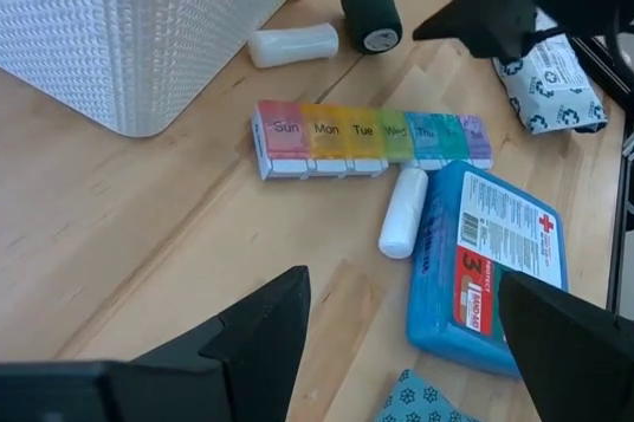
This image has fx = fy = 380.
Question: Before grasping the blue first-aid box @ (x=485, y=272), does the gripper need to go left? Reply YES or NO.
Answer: NO

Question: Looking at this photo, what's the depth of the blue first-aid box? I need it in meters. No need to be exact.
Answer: 0.29 m

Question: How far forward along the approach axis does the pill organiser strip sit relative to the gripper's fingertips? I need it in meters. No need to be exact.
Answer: 0.22 m

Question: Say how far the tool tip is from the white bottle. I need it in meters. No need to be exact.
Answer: 0.19 m

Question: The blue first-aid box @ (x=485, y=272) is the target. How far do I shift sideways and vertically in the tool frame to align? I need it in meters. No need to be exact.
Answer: right: 0.08 m, down: 0.08 m

